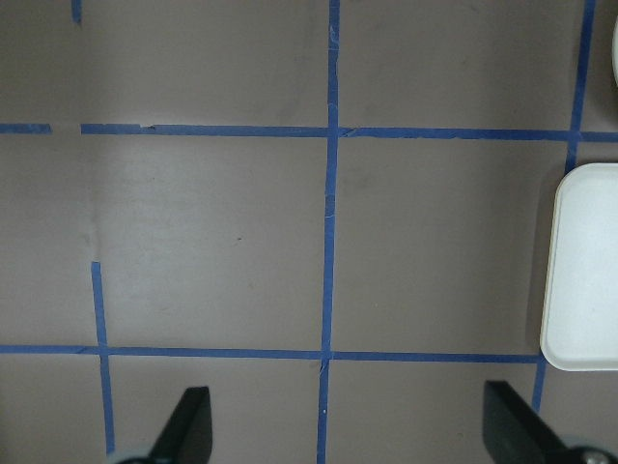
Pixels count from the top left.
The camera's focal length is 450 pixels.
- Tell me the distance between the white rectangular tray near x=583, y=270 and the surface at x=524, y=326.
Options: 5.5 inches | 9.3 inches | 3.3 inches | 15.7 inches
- 3.3 inches
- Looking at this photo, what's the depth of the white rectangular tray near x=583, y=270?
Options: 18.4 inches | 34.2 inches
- 18.4 inches
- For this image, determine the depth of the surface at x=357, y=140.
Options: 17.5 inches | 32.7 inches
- 17.5 inches
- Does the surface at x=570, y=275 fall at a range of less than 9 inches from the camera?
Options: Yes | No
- No
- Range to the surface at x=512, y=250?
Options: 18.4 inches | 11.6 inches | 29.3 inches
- 18.4 inches
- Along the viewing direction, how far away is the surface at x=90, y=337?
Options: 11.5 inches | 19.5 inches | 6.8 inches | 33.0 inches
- 19.5 inches
